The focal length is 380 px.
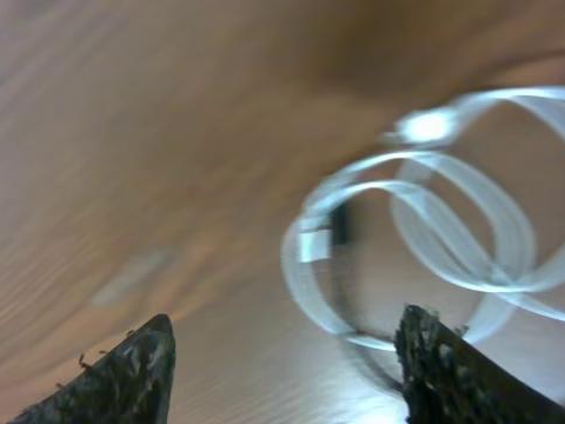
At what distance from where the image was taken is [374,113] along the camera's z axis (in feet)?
0.683

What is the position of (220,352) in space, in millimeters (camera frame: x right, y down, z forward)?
(-41, 93, 253)

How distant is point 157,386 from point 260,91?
0.616ft

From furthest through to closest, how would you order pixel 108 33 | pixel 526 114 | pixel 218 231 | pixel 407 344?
pixel 108 33 → pixel 218 231 → pixel 526 114 → pixel 407 344

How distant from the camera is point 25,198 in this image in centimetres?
31.1

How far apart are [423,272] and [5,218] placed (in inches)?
13.18

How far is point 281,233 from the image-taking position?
23.2 cm

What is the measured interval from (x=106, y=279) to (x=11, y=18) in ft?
0.746

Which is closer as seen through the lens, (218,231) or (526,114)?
(526,114)

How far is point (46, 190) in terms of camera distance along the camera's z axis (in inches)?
11.87

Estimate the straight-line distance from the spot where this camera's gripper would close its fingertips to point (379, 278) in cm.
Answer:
13.0

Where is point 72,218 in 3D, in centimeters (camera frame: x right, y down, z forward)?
(-16.3, 0.5, 29.3)

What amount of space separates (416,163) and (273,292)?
0.112 metres

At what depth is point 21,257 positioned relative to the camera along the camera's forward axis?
0.317 metres

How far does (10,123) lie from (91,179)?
100 millimetres

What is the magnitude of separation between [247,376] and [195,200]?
0.391 ft

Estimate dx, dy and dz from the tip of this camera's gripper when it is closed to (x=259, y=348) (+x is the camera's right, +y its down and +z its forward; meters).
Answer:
(-0.013, 0.052, 0.147)

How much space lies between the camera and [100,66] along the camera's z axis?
27.4cm

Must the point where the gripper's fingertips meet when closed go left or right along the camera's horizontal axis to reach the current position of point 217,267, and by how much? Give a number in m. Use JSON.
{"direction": "left", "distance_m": 0.041}

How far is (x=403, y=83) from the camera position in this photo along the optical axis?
0.663 ft

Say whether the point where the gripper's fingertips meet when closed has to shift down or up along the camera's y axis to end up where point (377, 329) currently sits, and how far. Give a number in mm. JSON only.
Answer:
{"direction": "down", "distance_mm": 31}

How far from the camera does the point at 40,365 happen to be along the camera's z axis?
31.7 centimetres

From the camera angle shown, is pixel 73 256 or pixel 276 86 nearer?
pixel 276 86

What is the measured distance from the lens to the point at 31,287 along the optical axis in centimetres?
31.5

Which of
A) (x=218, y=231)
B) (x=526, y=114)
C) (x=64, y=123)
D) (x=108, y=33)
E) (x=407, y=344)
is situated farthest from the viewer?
(x=64, y=123)

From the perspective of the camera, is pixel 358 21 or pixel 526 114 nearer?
pixel 526 114

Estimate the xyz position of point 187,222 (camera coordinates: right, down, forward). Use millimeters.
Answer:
(-63, 7, 255)
